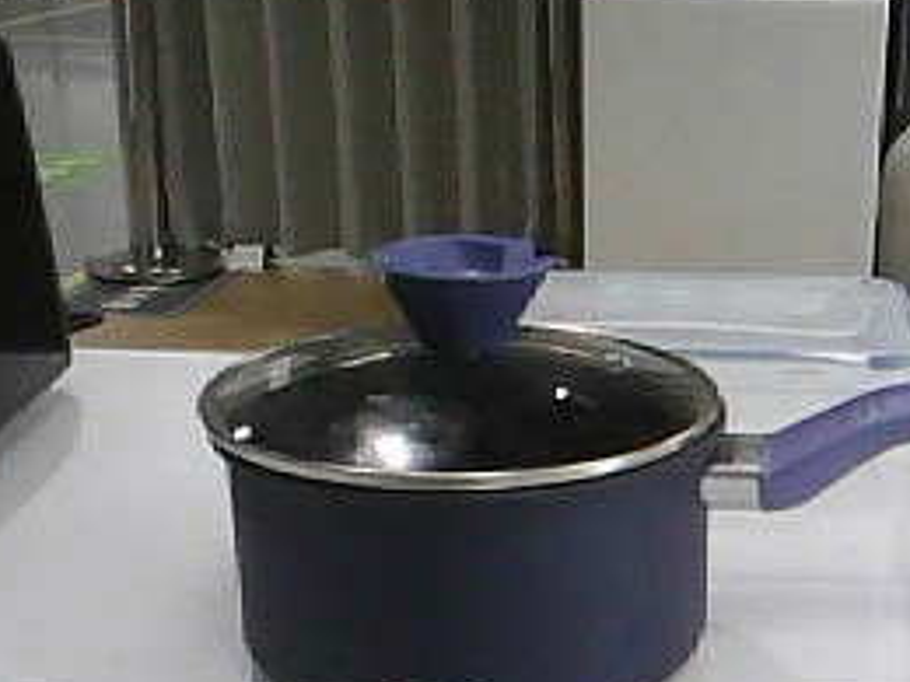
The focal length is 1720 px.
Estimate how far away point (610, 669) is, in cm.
55.5
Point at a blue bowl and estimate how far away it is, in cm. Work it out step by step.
Location: (460, 292)
Opposite edges: (463, 236), (463, 354)
Size in pixels = 354 - 236 = 118 px
Actual size ≈ 4.0 cm
Distance from the camera = focal length · actual size / size in pixels = 1720 · 4.0 / 118 = 58.3 cm
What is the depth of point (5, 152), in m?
0.784
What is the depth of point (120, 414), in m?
0.833
